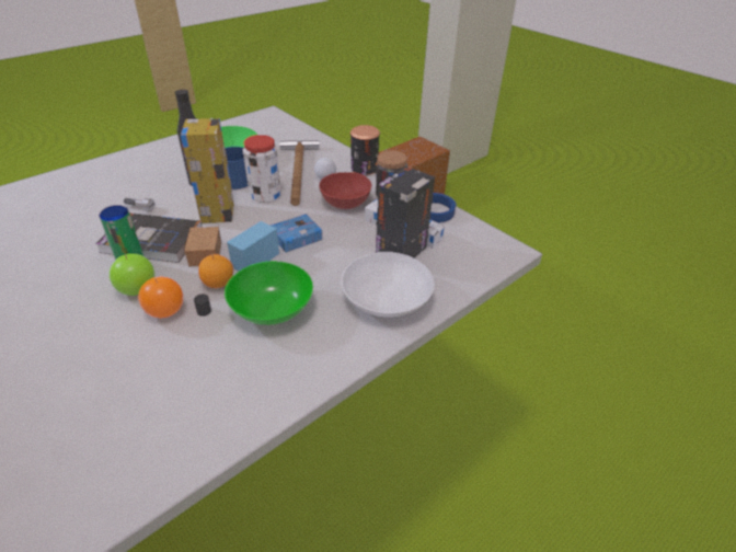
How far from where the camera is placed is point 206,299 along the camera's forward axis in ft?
3.053

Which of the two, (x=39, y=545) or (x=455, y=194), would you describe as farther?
(x=455, y=194)

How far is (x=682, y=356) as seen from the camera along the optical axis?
1931mm

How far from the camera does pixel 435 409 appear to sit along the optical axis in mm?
1727

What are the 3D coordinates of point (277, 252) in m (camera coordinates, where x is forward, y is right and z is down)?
(1.080, -0.191, -0.050)

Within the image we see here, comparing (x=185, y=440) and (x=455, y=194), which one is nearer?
(x=185, y=440)

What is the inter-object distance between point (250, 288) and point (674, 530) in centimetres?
135.3

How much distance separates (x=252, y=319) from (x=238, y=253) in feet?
0.607

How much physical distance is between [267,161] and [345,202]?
19.9cm

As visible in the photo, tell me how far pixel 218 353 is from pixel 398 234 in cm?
40.3

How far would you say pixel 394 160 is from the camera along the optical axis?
1.197m

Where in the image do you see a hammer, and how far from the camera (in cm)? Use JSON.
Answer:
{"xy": [298, 164], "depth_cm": 133.7}

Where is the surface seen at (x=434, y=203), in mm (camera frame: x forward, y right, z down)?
(1254, 160, -178)

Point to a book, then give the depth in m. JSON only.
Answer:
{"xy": [158, 237], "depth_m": 1.085}

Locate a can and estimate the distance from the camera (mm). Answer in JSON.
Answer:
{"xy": [364, 149], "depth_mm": 1298}

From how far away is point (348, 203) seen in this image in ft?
3.866

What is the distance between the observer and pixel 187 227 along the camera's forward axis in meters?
1.115

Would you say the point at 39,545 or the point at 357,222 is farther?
the point at 357,222

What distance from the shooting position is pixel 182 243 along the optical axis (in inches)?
42.09

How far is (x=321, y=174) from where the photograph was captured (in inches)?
51.04

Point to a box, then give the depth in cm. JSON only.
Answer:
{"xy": [404, 213], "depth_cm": 97.1}
